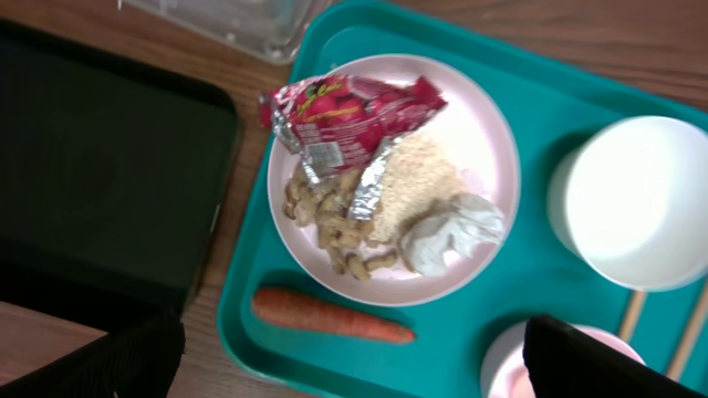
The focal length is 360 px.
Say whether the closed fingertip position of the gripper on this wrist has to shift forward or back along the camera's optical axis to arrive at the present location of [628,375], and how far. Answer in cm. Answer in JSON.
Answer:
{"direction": "back", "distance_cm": 3.3}

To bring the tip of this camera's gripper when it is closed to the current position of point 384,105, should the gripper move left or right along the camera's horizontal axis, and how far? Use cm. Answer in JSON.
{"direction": "right", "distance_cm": 2.2}

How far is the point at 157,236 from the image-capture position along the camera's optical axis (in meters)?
0.283

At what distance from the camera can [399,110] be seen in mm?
257

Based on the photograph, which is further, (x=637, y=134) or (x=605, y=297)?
(x=605, y=297)

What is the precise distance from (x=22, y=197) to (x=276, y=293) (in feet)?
0.705

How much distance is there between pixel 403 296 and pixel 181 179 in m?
0.195

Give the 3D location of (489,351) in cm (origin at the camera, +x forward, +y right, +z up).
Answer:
(28.5, 10.7, -12.0)

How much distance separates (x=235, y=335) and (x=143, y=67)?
8.74 inches

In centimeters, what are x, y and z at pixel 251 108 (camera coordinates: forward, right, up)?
(28.4, -8.2, 7.2)

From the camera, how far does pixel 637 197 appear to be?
0.288 m

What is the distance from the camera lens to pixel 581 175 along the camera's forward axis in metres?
0.285

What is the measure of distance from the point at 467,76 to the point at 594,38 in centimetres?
11.0

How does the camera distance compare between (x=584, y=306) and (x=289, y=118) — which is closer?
(x=289, y=118)

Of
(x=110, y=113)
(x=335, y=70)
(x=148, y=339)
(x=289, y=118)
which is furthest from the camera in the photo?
(x=110, y=113)

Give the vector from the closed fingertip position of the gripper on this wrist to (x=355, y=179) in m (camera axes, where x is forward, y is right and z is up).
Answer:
(0.168, 0.001, 0.049)

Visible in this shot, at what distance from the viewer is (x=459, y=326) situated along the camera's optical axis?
29.2cm

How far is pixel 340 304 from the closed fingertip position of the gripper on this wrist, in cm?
19.1

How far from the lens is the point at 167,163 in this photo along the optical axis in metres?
0.280

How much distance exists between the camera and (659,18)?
0.288m

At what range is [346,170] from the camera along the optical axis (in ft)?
0.844

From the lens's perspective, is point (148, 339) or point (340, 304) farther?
point (340, 304)

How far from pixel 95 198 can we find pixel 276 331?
0.177 meters

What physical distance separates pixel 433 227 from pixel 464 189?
0.197 feet

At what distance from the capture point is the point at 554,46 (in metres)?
0.287

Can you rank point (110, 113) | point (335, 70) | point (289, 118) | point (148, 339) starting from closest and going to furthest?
point (148, 339) < point (289, 118) < point (335, 70) < point (110, 113)

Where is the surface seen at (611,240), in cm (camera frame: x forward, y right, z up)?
(28.9, 20.8, -3.3)
